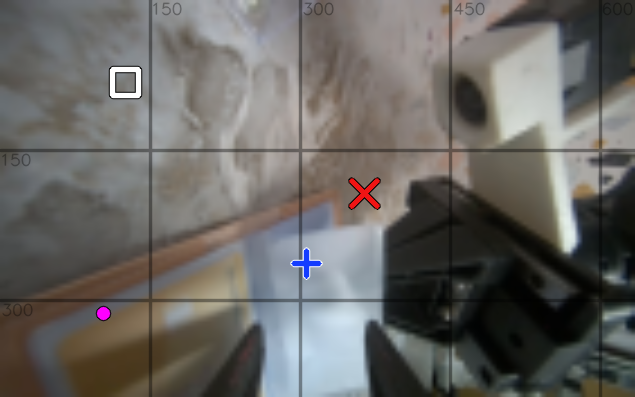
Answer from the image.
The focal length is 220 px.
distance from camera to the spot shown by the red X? 21.8 cm
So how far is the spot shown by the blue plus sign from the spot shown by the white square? 8.9 cm
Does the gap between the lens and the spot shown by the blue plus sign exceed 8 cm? yes
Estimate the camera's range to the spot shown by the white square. 6.8 cm
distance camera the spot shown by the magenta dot 6.4 cm
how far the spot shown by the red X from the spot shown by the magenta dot 19.4 cm
